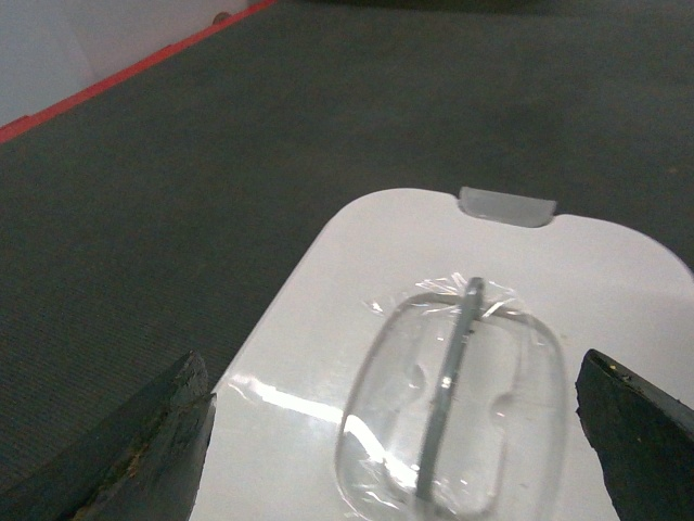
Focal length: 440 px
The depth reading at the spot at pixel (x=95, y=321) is 11.3 inches.
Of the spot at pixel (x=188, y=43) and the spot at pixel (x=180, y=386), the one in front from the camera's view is the spot at pixel (x=180, y=386).
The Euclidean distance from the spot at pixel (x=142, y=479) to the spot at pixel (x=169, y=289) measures 10.0 inches.
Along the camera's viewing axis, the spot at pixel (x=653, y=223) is 13.1 inches out.
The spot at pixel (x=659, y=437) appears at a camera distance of 3.0 inches.
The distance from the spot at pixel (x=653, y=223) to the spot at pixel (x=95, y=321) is 16.1 inches.
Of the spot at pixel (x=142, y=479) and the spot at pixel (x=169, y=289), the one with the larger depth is the spot at pixel (x=169, y=289).
